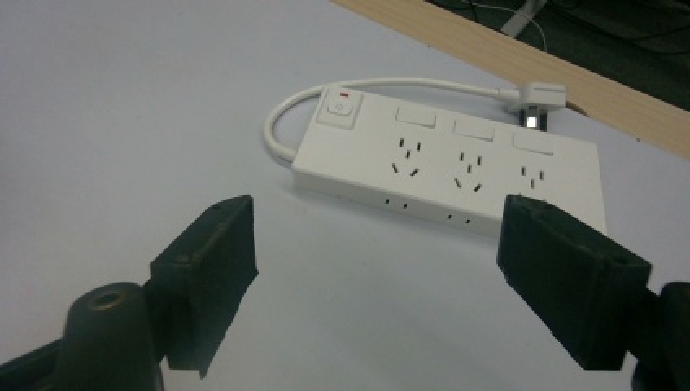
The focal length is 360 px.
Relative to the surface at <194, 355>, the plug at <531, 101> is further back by 20.9 centimetres.
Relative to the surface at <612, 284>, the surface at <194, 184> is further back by 19.8 centimetres.
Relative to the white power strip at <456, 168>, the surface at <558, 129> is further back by 5.5 centimetres.
